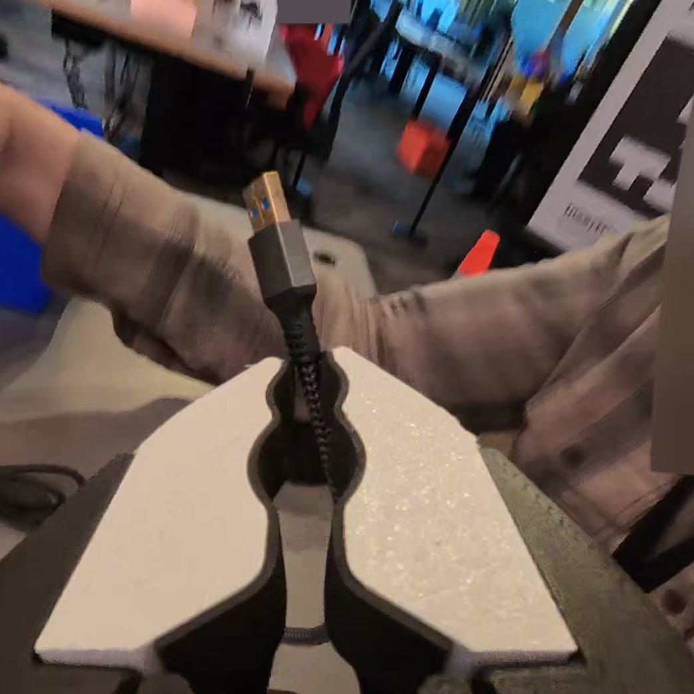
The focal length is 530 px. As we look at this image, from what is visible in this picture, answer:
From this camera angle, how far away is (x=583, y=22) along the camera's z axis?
5.105m

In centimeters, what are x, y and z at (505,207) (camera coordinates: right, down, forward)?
(80.8, -69.4, 298.0)

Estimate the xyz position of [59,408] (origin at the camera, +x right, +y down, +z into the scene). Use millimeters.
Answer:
(-206, 47, 361)

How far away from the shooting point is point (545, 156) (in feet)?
2.234

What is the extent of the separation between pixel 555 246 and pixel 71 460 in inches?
23.55

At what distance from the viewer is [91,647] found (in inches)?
2.25

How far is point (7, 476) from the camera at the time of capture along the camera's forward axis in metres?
0.288

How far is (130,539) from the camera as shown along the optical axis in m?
0.072

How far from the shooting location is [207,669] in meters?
0.063

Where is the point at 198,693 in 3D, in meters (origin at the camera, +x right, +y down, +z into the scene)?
(-0.020, 0.046, 0.065)

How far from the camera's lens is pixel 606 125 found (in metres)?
0.636

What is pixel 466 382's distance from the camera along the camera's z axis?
1.296 feet

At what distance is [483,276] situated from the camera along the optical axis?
411mm
